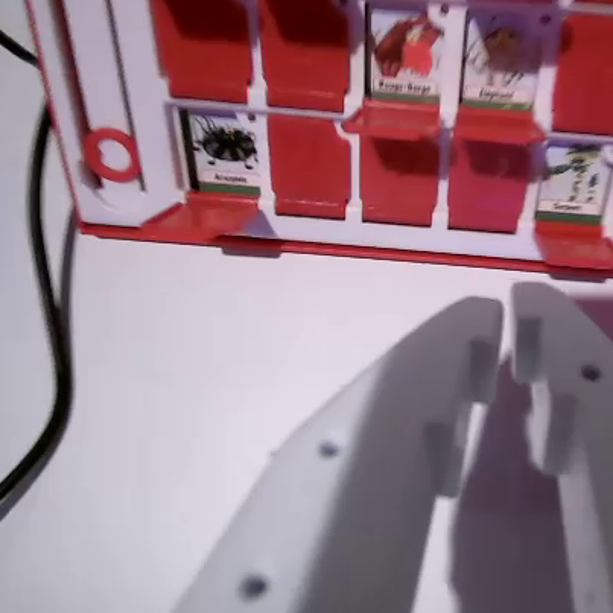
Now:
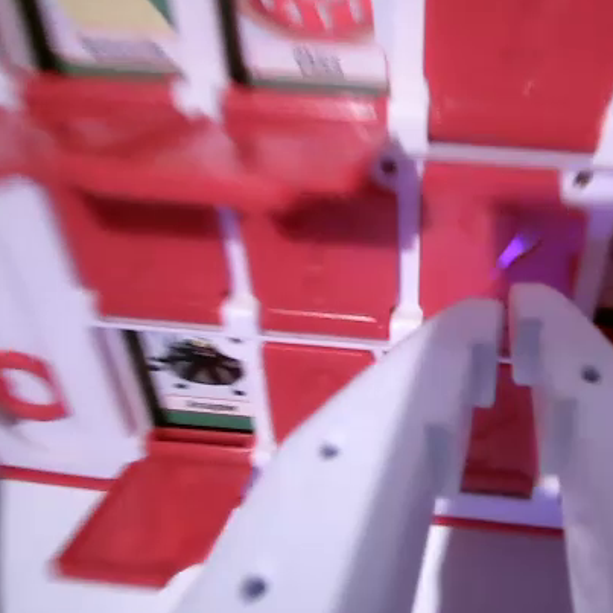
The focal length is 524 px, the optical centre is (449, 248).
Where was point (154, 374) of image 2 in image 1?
[196, 153]
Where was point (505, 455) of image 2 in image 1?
[412, 198]
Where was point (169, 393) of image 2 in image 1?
[204, 168]
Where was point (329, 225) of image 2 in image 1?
[310, 35]
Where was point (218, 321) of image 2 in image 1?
[242, 99]
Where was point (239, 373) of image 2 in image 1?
[250, 152]
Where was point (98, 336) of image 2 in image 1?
[168, 112]
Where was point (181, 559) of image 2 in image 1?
[220, 234]
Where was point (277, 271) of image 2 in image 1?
[280, 65]
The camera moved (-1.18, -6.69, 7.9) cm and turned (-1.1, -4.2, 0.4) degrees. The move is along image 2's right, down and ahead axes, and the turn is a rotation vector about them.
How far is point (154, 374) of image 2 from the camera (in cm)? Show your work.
In image 1: (196, 153)
Lens distortion: small
Corrected for the turn = (196, 153) rotated by (1.1, 4.2, -0.4) degrees = (240, 147)
Shift in y = 147 − 374 = -227 px
Pixels from centre = 147 − 248 = -101 px
Depth = (focal length × move down − pixels from centre × move ahead) ÷ shift = (524 × (-6.69) − (-101) × 7.9) ÷ (-227) = (-3505.56 − (-797.9)) ÷ (-227) = -2707.66 ÷ (-227) = 11.9 cm
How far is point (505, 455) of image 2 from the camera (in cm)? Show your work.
In image 1: (412, 198)
Lens distortion: small
Corrected for the turn = (412, 198) rotated by (1.1, 4.2, -0.4) degrees = (450, 188)
Shift in y = 188 − 455 = -267 px
Pixels from centre = 188 − 248 = -60 px
Depth = (focal length × move down − pixels from centre × move ahead) ÷ shift = (524 × (-6.69) − (-60) × 7.9) ÷ (-267) = (-3505.56 − (-474)) ÷ (-267) = -3031.56 ÷ (-267) = 11.4 cm
